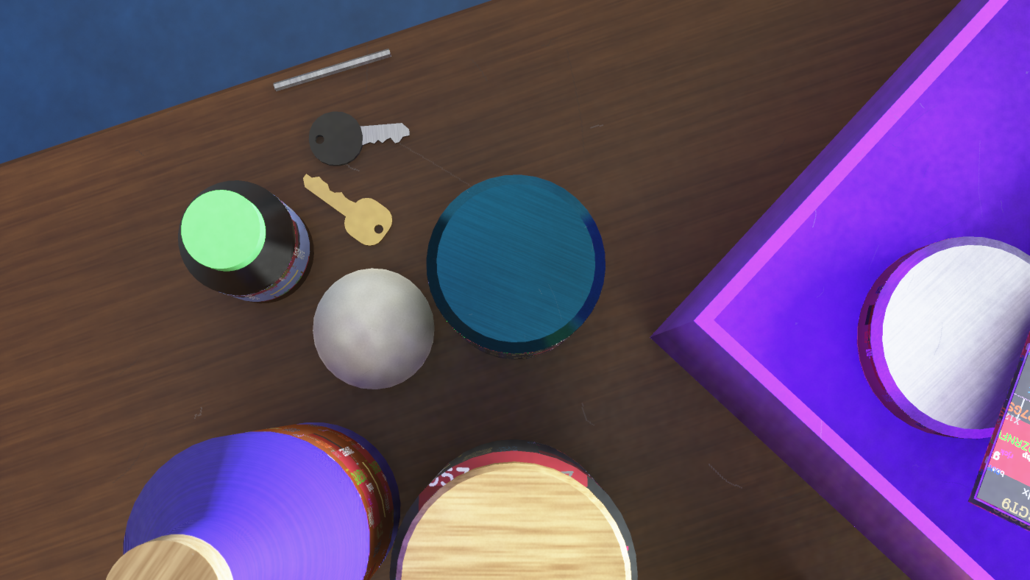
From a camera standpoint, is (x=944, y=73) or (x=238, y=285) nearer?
(x=238, y=285)

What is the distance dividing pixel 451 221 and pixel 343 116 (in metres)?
0.142

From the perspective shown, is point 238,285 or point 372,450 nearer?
point 238,285

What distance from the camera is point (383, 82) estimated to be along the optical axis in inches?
27.75

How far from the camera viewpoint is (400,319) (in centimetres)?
65.0

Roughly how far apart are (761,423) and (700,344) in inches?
3.23

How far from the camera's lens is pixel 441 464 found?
27.33 inches

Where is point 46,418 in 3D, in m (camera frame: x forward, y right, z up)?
(0.695, -0.206, -0.056)

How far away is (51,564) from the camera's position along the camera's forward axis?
0.691 m

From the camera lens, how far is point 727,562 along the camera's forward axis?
692 millimetres

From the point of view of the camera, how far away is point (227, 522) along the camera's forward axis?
17.73 inches

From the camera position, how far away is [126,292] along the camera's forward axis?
27.51 inches

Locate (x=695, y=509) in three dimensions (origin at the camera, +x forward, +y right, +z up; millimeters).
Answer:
(693, 79, -96)

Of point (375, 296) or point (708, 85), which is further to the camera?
point (708, 85)

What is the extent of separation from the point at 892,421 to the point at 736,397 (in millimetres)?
104

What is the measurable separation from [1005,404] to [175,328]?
0.354 m

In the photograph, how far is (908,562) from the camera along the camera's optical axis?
0.642m
